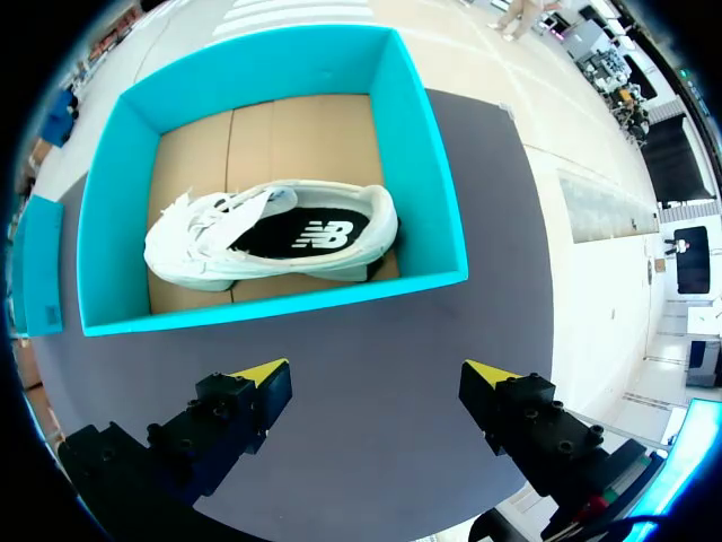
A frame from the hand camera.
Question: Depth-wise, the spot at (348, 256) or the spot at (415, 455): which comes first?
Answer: Should be the spot at (348, 256).

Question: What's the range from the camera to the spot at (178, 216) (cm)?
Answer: About 15.4 centimetres from the camera.

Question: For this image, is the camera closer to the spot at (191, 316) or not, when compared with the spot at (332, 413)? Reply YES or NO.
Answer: YES

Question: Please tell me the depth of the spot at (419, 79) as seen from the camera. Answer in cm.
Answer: Close to 16.3 centimetres.

